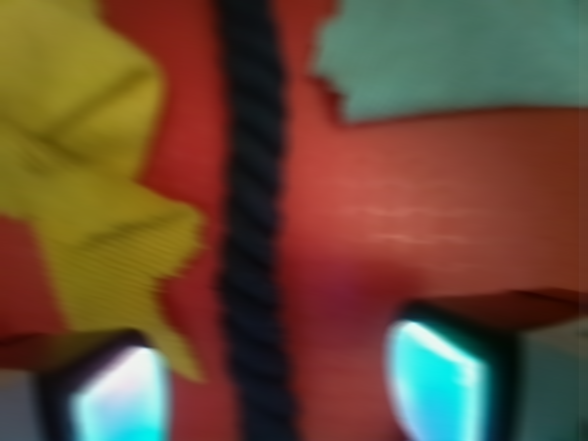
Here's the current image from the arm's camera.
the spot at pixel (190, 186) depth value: 4in
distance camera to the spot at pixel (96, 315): 4in
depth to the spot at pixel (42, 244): 4in
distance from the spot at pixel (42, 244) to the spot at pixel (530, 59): 6in
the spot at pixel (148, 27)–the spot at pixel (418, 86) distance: 3in
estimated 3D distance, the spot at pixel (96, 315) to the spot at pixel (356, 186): 4in
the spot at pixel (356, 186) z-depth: 4in
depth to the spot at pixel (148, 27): 4in
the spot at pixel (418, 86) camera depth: 3in
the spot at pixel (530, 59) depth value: 3in
